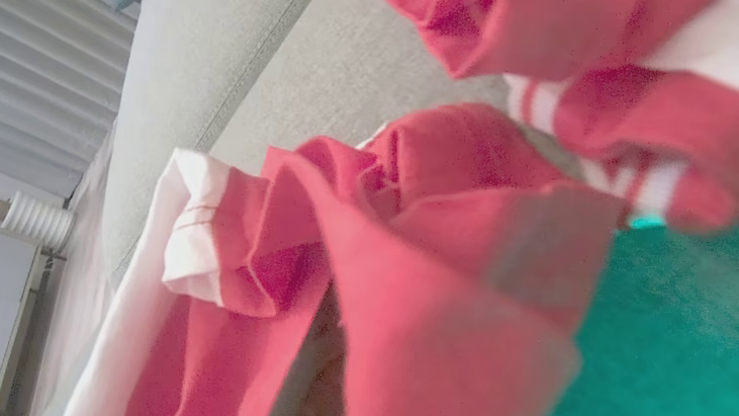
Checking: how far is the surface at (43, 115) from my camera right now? 3.52 m.
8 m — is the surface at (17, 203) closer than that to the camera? Yes.
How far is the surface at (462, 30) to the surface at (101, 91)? 4.00 m.
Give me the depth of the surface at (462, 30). 0.10 m.
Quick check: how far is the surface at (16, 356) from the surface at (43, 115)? 1.84 m.
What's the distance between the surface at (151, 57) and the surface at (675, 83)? 0.78 m.
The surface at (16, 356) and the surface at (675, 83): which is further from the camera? The surface at (16, 356).
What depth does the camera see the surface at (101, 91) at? 3.54 m.
